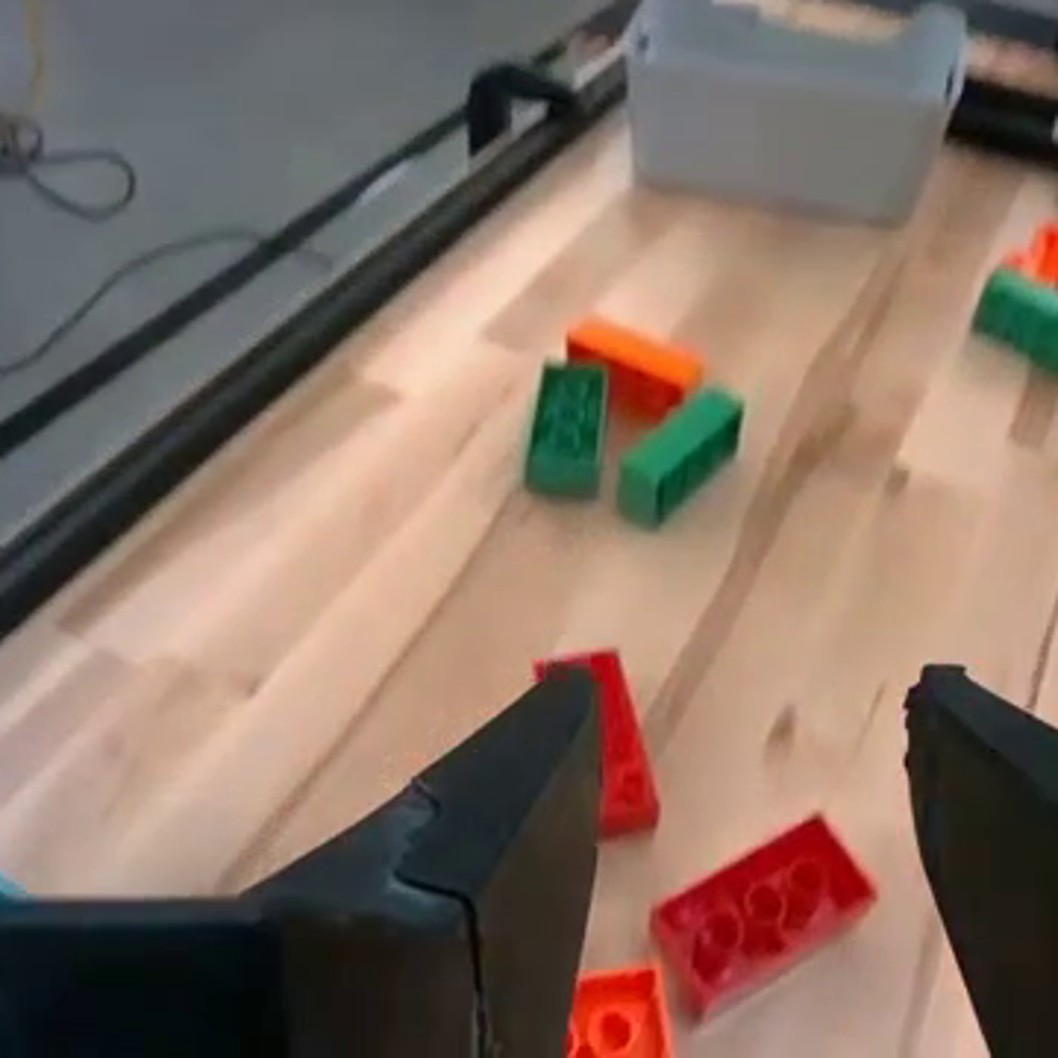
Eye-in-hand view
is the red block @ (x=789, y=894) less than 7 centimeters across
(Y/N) Y
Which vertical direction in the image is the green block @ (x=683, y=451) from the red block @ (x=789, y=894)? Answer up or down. Up
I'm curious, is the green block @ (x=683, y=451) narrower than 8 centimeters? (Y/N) Y
